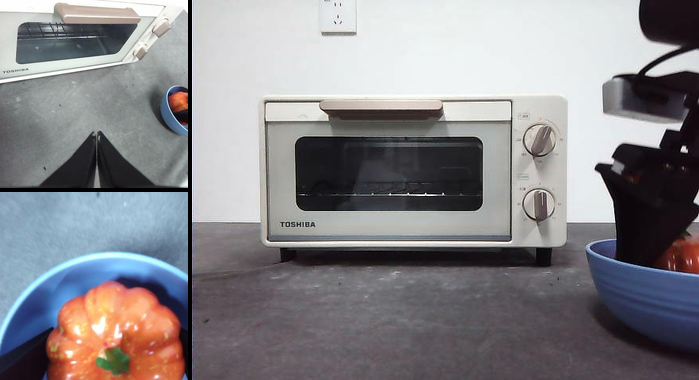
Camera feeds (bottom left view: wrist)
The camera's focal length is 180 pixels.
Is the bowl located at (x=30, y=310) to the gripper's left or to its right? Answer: left
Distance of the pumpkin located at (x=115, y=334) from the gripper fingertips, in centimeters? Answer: 3.3 cm
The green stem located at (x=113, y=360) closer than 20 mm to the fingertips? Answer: nope
